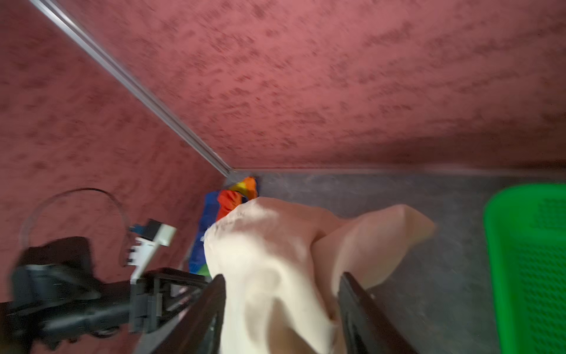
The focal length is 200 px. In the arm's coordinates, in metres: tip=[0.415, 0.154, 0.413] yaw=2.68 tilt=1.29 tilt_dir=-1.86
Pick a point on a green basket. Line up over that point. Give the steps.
Green basket: at (513, 251)
Spot straight below the gripper: (395, 351)
Offset right in the picture ≈ 0.209 m
Offset up in the picture ≈ 0.095 m
Picture right, in the arm's axes = (cos(yaw), sin(yaw)) = (cos(2.68), sin(2.68)) = (-0.895, 0.445)
Picture up, in the arm's axes = (-sin(yaw), cos(yaw)) = (-0.445, -0.895)
Move = offset right × picture right + offset up × picture up = 0.209 × (-0.895, 0.445) + 0.095 × (-0.445, -0.895) = (-0.229, 0.008) m
New position = tip + move = (0.415, 0.154) + (-0.229, 0.008) = (0.186, 0.162) m
Distance to move = √((-0.229)² + 0.008²) = 0.229 m
Lined up to begin with (within 0.02 m)? 0.229 ≥ 0.02, so no
